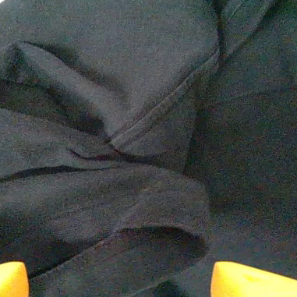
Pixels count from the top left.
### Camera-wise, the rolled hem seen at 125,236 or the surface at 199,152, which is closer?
The rolled hem seen at 125,236, by the look of it.

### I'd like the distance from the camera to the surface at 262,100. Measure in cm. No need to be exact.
Its depth is about 16 centimeters.

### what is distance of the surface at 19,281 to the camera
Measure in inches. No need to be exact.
About 3 inches from the camera.

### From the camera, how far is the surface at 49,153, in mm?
Maybe 145 millimeters.

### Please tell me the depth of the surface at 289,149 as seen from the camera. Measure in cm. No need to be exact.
15 centimeters or so.

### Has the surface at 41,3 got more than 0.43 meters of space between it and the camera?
no

